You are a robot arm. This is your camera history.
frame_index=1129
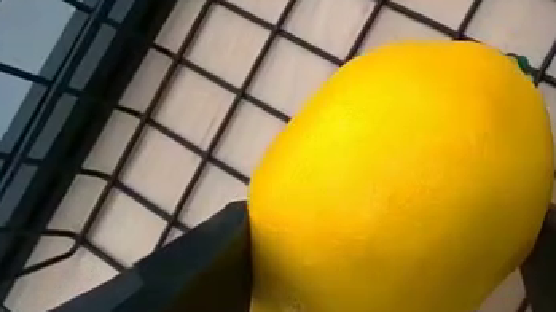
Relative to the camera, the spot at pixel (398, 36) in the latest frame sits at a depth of 0.166 metres.
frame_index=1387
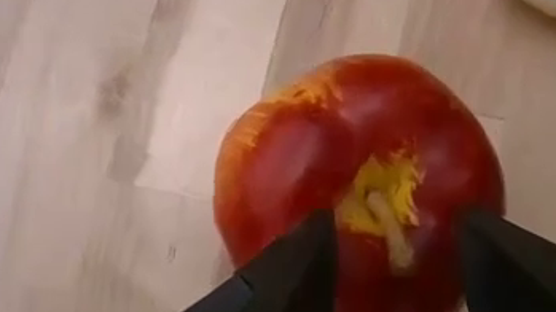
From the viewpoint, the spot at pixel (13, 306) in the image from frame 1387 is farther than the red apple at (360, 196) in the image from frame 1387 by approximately 0.087 metres.
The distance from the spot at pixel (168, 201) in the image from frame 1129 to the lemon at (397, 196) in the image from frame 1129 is 0.126 metres.
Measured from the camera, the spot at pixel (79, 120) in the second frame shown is 0.198 metres away.
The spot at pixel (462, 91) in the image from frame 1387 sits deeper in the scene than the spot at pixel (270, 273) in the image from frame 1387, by 0.118 metres.
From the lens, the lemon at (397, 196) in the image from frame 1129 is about 0.077 metres away.
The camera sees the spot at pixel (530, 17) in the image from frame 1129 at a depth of 0.150 metres.
